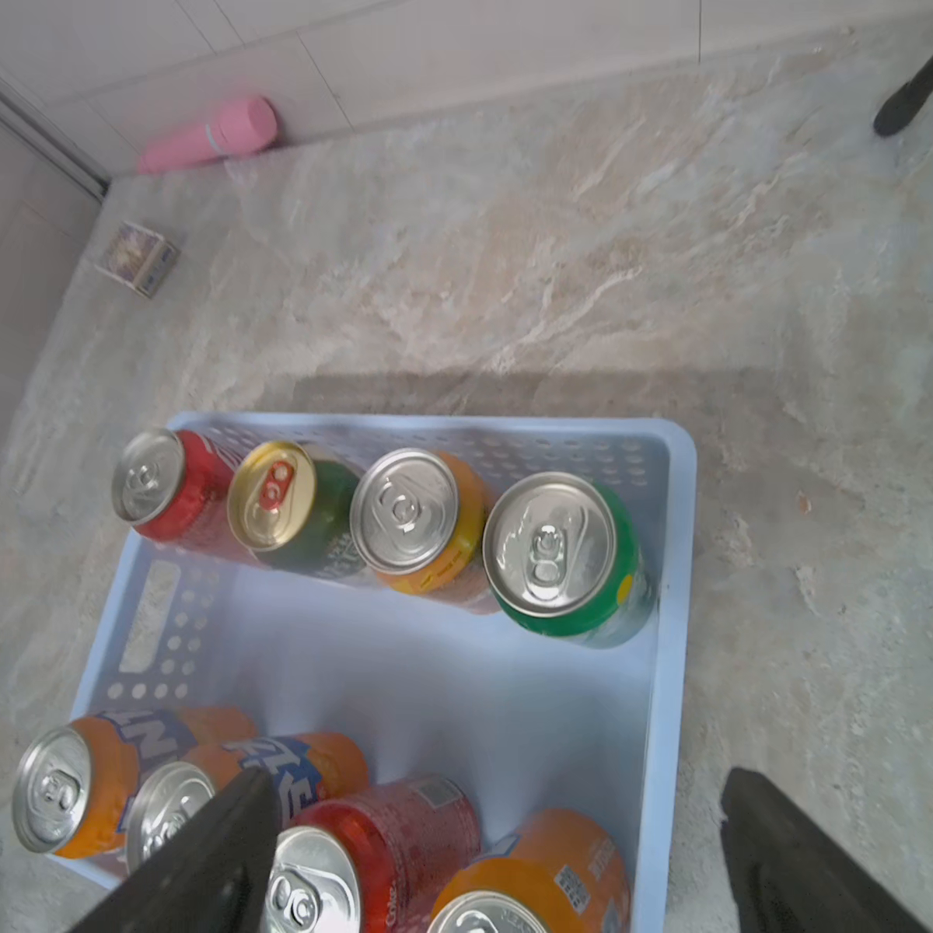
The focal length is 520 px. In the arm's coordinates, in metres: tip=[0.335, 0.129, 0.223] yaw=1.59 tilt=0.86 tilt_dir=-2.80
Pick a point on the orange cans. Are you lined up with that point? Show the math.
Orange cans: at (121, 752)
Spot straight below the gripper: (632, 729)
Offset right in the image ≈ -0.250 m
Offset up in the image ≈ -0.013 m
Image right, in the arm's axes = (cos(yaw), sin(yaw)) = (cos(1.59), sin(1.59)) = (-0.019, 1.000)
Image up, in the arm's axes = (-sin(yaw), cos(yaw)) = (-1.000, -0.019)
Move = offset right · image right + offset up · image up = -0.250 · (-0.019, 1.000) + (-0.013) · (-1.000, -0.019) = (0.018, -0.250) m
Goal = tip + move = (0.335, 0.129) + (0.018, -0.250) = (0.353, -0.121) m
Distance to move = √(0.018² + (-0.250)²) = 0.251 m
Lined up (within 0.02 m)? 0.251 ≥ 0.02, so no
